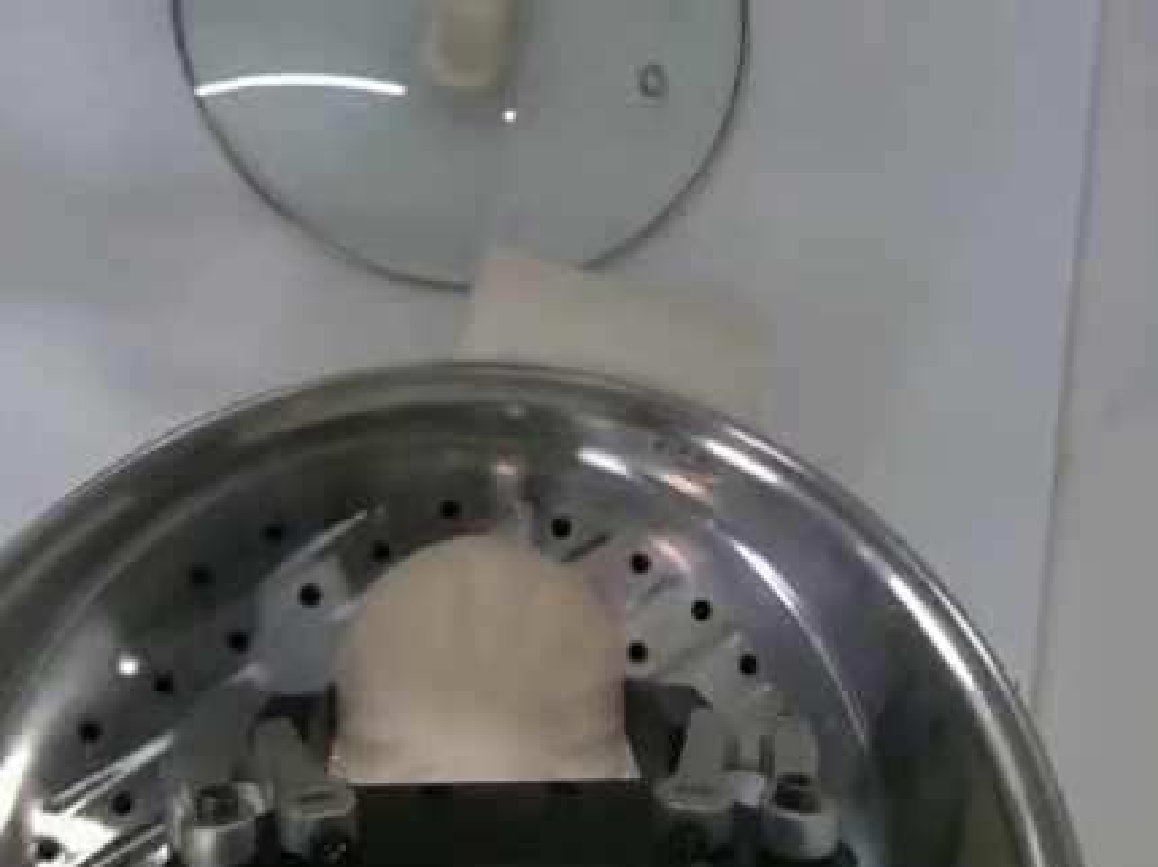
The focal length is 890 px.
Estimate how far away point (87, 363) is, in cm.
41.2
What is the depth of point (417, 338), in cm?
42.9
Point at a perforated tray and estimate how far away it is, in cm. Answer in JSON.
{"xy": [130, 708], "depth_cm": 27.0}
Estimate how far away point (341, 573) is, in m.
0.275
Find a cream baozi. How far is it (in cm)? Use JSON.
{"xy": [476, 646], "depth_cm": 22.7}
